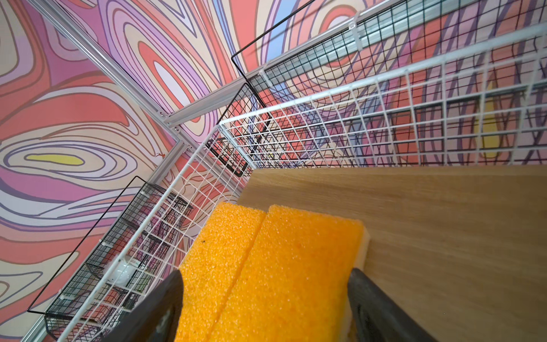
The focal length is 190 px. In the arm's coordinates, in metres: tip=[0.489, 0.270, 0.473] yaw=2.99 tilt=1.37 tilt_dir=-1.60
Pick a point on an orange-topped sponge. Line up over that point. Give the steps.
Orange-topped sponge: at (287, 299)
Where the gripper would land: (286, 295)
Offset right in the picture ~ 0.000 m
Offset up in the picture ~ -0.002 m
Picture right, in the arm's axes = (cos(yaw), sin(yaw)) = (cos(2.99), sin(2.99)) = (-0.989, 0.151)
Picture up, in the arm's axes = (-sin(yaw), cos(yaw)) = (-0.151, -0.989)
Move = offset right * picture right + offset up * picture up = 0.000 * (-0.989, 0.151) + (-0.002) * (-0.151, -0.989) = (0.000, 0.002) m
Target = tip + move = (0.489, 0.270) + (0.000, 0.002) = (0.489, 0.272) m
Length of the move = sqrt(0.000**2 + 0.002**2) = 0.002 m
Already lined up (within 0.02 m)? 0.002 < 0.02, so yes
